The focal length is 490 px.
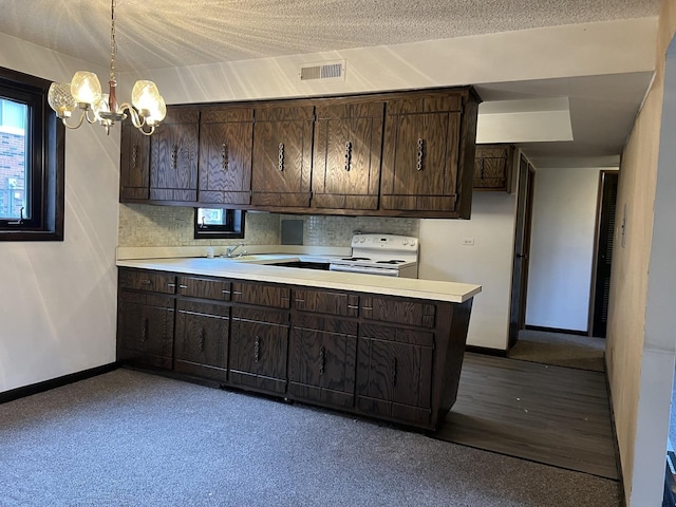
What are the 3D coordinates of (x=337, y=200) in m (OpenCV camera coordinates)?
(0.00, -0.38, 3.45)

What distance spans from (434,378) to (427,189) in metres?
1.20

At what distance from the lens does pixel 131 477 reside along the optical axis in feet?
7.91

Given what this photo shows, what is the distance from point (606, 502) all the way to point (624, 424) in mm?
451

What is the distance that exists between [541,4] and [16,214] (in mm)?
3591

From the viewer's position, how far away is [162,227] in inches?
176

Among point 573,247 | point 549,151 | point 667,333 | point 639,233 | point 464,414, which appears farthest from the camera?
point 573,247

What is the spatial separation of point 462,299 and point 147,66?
301 cm

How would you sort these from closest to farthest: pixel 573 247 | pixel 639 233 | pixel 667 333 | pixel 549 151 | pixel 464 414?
pixel 667 333
pixel 639 233
pixel 464 414
pixel 549 151
pixel 573 247

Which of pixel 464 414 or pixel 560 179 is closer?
pixel 464 414

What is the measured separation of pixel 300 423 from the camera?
3.16 metres

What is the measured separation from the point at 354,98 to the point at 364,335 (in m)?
1.61

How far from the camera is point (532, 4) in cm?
247

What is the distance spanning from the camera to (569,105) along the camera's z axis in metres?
3.32

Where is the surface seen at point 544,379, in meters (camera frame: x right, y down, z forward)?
(1.86, 1.14, 4.41)

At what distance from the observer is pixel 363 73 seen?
3.26m

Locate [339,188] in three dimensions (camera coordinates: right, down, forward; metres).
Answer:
(0.01, -0.46, 3.44)

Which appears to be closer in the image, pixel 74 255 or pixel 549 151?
pixel 74 255

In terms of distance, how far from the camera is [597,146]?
4770mm

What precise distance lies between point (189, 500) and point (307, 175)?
7.16 feet

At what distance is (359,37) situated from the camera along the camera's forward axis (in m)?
3.04

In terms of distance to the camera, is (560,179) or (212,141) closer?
(212,141)

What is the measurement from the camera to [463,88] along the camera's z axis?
304cm
